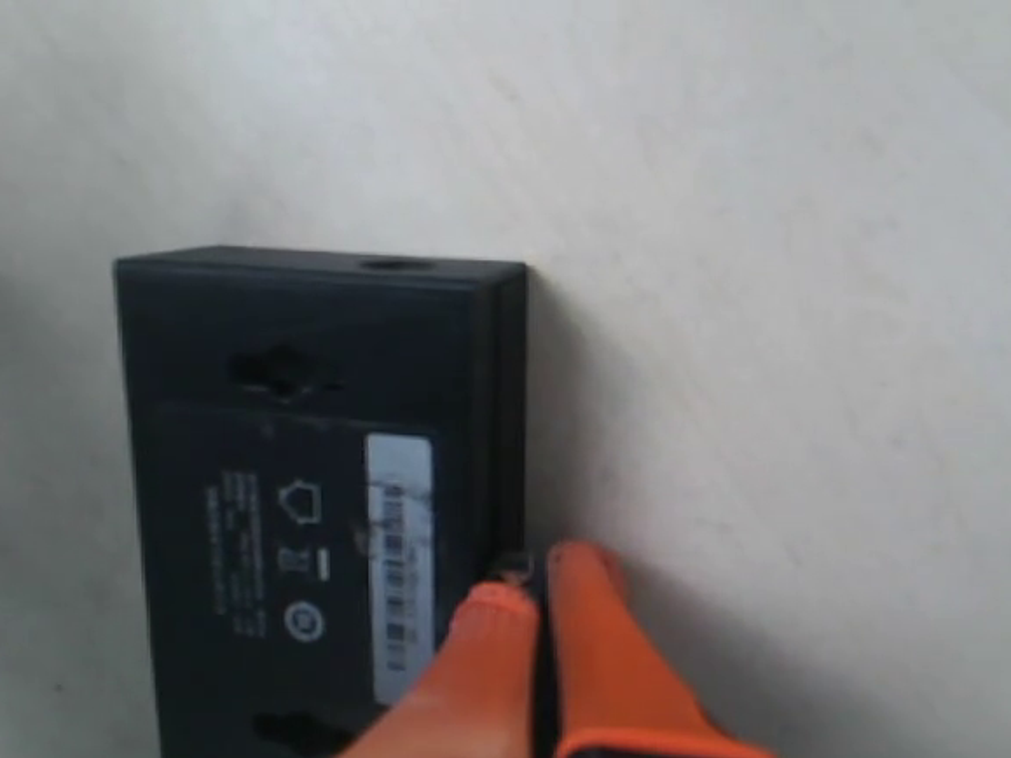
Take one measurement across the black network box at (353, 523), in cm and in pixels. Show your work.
Actual size ≈ 5.3 cm
Edges: (140, 523), (521, 523)
Size in the image = 521 - 140 = 381 px
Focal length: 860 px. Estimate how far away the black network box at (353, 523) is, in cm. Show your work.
Depth = focal length * actual size / size in the image = 860 * 5.3 / 381 = 12.0 cm
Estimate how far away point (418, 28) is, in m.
0.130
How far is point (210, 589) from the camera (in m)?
0.121
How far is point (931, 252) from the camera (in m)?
0.124
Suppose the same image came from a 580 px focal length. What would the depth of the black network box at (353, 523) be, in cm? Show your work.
Depth = focal length * actual size / size in the image = 580 * 5.3 / 381 = 8.1 cm
